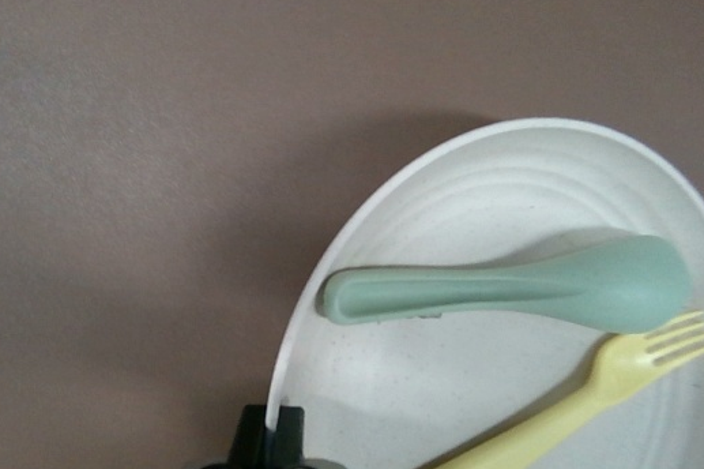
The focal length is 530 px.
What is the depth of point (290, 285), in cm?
20.8
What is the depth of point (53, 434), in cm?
20.9
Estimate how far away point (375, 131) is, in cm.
20.4
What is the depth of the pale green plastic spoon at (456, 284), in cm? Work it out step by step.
Physical span ≈ 12.2 cm
Endpoints: (324, 284), (689, 284)
Apparent span = 689 − 324 = 365 px
Distance = focal length × physical span / apparent span = 530 × 12.2 / 365 = 17.7 cm
